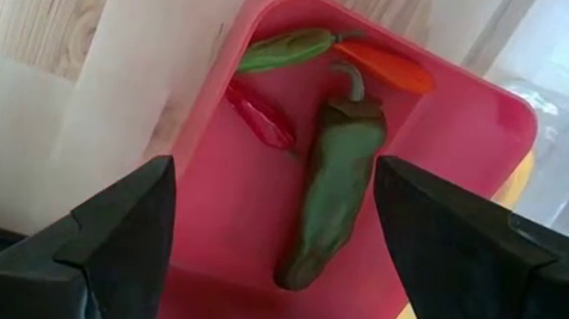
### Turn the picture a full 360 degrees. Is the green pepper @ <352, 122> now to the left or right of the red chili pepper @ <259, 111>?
Right

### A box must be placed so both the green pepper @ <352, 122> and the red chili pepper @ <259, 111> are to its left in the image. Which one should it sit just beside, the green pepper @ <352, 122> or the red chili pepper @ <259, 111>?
The green pepper

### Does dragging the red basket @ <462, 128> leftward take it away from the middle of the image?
No

